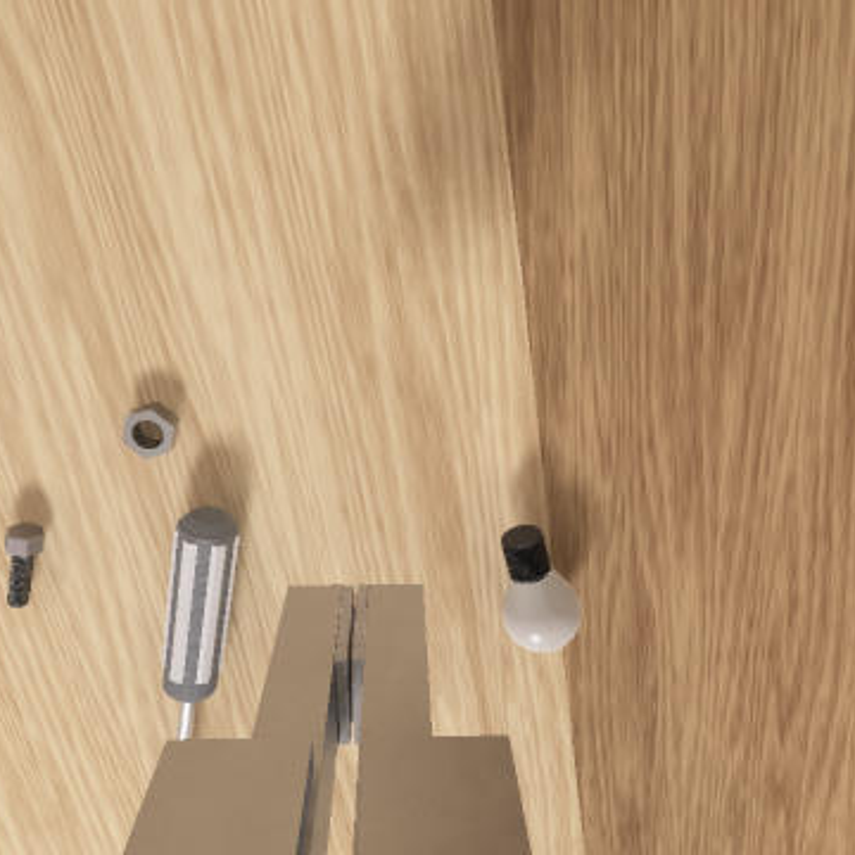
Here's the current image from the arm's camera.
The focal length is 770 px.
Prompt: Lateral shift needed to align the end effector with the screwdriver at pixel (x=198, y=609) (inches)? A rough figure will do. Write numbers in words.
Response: Two inches left

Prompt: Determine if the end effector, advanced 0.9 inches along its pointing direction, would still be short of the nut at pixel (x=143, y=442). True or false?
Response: True

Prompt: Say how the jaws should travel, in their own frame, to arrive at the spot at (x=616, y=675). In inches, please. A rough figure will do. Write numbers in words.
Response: Three inches right, then two inches down, then two inches forward

